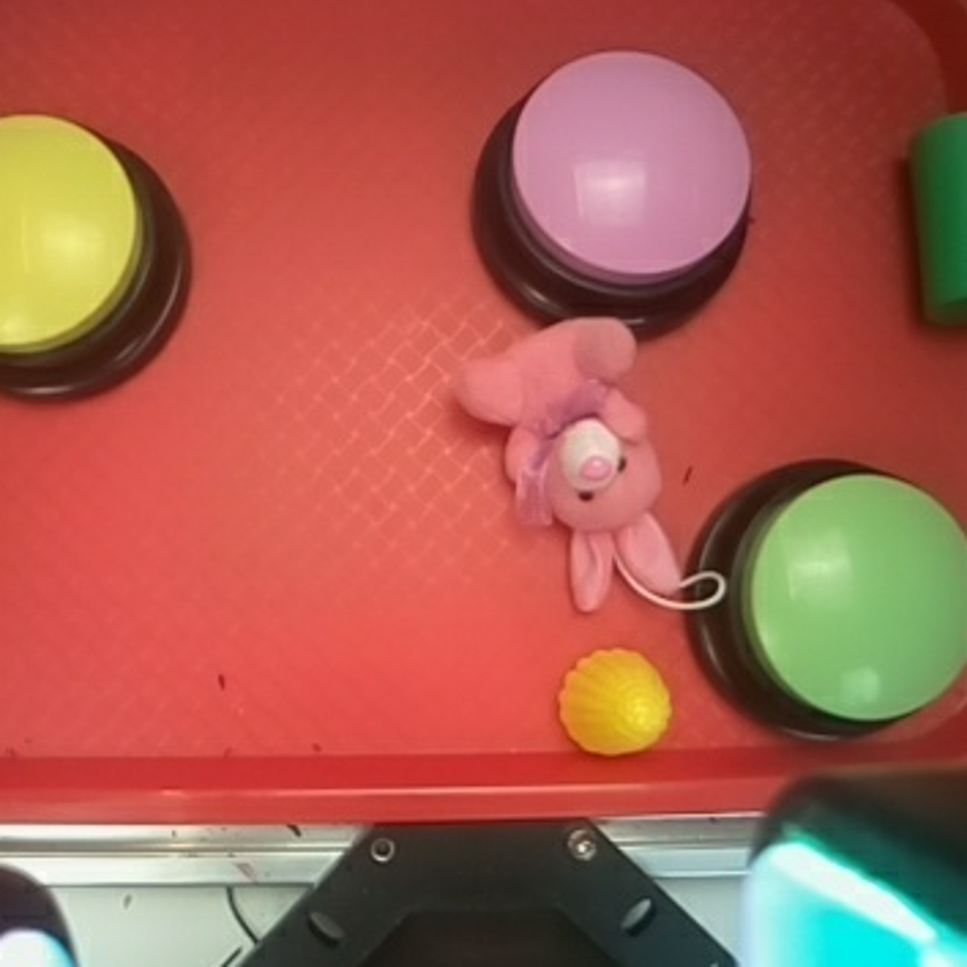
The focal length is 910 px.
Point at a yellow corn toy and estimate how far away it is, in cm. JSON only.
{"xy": [610, 703], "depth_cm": 29.5}
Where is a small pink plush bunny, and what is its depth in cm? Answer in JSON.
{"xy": [580, 457], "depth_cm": 28.3}
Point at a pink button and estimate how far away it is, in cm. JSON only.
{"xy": [621, 178], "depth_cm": 28.8}
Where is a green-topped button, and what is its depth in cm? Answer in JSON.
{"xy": [848, 596], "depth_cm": 27.8}
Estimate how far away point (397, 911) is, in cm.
30.0
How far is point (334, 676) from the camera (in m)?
0.31
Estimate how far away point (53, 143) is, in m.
0.28
